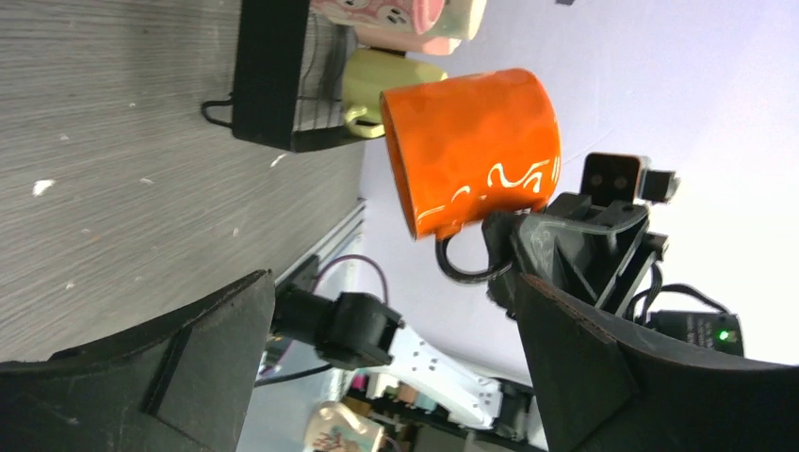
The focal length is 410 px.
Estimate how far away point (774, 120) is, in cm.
56.0
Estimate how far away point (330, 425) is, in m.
0.825
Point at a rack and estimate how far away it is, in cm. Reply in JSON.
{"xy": [295, 49], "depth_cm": 26.8}
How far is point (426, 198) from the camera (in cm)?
20.2
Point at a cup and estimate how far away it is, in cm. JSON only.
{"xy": [378, 71], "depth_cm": 45.6}
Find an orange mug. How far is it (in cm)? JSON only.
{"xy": [473, 138], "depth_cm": 20.3}
